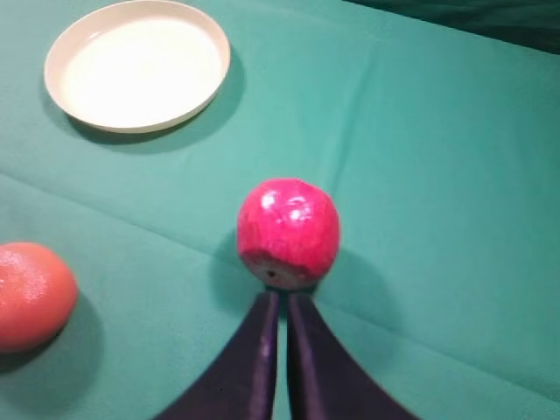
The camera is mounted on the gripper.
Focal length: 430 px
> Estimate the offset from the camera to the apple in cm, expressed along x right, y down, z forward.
(0.6, 1.9, 28.1)
